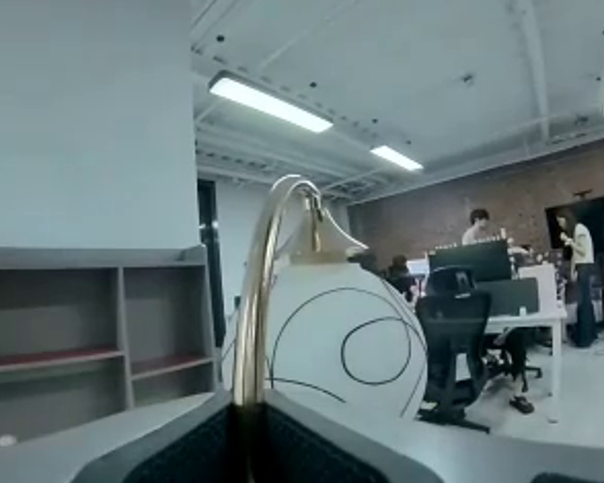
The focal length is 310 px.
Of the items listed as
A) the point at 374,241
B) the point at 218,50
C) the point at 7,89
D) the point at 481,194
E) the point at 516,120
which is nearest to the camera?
the point at 7,89

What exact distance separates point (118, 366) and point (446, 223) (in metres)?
5.05

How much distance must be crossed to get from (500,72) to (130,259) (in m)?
3.41

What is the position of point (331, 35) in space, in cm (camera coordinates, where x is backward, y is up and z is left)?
(-203.2, 147.3, -25.7)

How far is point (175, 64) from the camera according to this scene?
1.01 m

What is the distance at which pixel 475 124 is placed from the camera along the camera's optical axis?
141.97 inches

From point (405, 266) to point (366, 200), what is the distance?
1594mm

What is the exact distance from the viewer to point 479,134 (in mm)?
3906

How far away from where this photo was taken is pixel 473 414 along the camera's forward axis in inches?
82.84

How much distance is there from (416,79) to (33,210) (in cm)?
304.2

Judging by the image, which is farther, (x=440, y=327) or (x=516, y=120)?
(x=516, y=120)

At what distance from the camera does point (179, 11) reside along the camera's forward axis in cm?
106.4

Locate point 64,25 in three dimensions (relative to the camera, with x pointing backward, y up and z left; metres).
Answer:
(-0.686, 0.702, 0.716)

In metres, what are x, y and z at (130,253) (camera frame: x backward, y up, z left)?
(-0.761, -0.033, 0.464)

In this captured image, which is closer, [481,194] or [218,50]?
[218,50]

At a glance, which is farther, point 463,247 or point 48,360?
point 463,247

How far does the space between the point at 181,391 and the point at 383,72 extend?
9.141 ft

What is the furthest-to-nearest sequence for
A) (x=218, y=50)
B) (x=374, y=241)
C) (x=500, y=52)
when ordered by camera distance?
(x=374, y=241) → (x=500, y=52) → (x=218, y=50)

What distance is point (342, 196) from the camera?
534.0 cm

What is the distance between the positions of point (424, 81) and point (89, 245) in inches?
119.79

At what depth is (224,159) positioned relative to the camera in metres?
3.75

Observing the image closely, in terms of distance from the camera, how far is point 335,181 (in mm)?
4688

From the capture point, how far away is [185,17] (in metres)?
1.09
